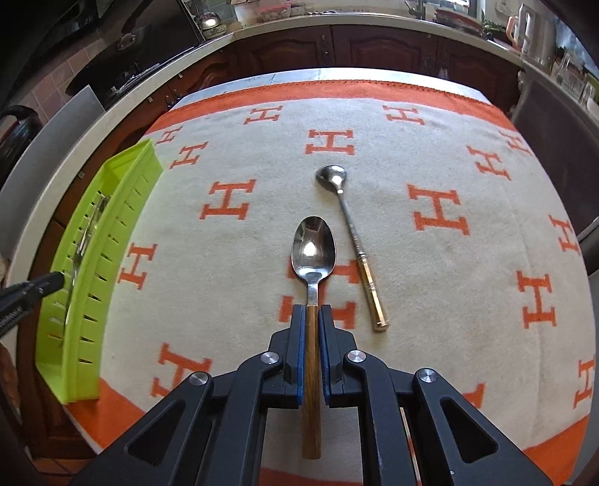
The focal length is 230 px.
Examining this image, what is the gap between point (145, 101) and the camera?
325mm

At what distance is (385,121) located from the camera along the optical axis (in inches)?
8.57

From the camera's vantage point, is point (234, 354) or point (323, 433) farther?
point (234, 354)

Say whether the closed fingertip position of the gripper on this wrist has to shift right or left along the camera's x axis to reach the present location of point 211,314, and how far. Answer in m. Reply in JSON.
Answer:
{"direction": "left", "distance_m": 0.069}

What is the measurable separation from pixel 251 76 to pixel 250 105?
66.0 centimetres

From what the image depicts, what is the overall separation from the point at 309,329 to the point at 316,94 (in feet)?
1.020

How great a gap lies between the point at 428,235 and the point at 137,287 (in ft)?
0.807

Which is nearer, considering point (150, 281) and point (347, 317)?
point (347, 317)

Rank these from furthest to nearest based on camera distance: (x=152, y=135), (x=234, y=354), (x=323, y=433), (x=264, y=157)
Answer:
(x=152, y=135)
(x=264, y=157)
(x=234, y=354)
(x=323, y=433)

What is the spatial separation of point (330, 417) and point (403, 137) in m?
0.250

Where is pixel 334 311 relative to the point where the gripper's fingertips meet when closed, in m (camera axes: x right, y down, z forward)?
(0.014, -0.003, 0.006)

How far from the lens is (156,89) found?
338 mm

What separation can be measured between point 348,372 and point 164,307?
149mm

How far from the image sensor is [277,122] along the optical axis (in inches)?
9.44

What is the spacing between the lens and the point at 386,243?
151mm

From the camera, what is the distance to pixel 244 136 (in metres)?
0.236

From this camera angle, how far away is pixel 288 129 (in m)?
0.228

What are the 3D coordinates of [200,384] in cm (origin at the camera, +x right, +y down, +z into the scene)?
(-3.7, 4.3, 6.2)

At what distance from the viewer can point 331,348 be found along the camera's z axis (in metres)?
0.087

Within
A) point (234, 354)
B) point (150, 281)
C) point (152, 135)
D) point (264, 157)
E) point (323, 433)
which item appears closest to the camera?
point (323, 433)

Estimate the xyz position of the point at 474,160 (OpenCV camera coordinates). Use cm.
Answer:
(17.3, -10.1, 17.9)

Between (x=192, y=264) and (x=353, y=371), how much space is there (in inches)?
5.71

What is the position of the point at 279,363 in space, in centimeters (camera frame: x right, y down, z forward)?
(-1.1, 3.8, 7.6)

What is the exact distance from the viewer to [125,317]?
0.495 ft

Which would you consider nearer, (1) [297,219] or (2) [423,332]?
(2) [423,332]

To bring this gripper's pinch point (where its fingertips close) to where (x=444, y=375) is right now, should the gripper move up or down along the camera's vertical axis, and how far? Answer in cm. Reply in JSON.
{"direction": "down", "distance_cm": 3.4}

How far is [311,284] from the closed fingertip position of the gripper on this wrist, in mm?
22
